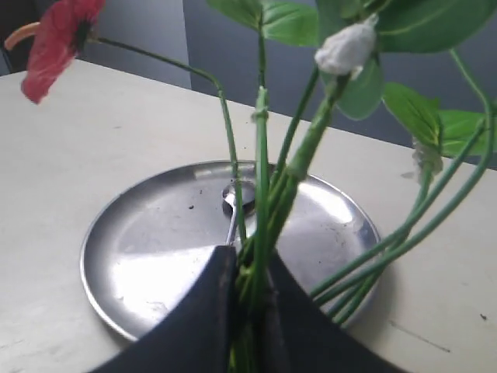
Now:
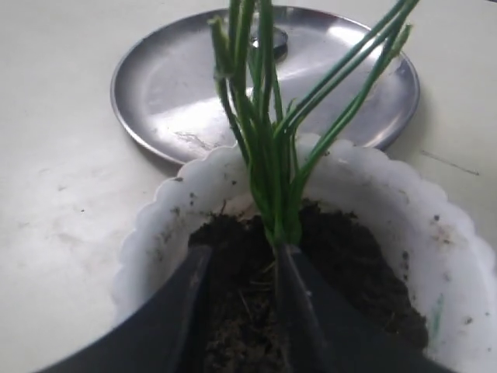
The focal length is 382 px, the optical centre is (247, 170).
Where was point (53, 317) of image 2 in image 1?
out of view
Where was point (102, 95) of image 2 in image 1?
[73, 256]
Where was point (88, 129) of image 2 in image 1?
[53, 297]
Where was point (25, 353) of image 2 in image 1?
out of view
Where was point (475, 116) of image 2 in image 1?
[438, 280]
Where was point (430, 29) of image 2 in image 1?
[388, 185]
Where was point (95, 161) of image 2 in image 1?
[55, 337]
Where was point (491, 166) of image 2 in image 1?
[459, 340]
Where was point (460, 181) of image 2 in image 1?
[430, 359]
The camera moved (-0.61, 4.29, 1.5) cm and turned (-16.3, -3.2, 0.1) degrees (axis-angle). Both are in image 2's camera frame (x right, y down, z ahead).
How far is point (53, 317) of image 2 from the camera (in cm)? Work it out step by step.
Same point in image 1: out of view, so can't triangulate
Estimated depth ≈ 20.3 cm
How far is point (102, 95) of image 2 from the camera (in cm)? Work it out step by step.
Same point in image 1: (73, 256)
Lens distortion: small
With the camera's turn undone = (73, 256) rotated by (16.3, 3.2, -0.1) degrees = (102, 145)
Disparity in y = 145 − 95 = 50 px
Pixels from centre = 145 − 170 = -25 px
Depth = (focal length × move down − pixels from centre × move ahead) / disparity = (382 × 4.29 − (-25) × 1.5) / 50 = (1638.78 − (-37.5)) / 50 = 1676.28 / 50 = 33.5 cm
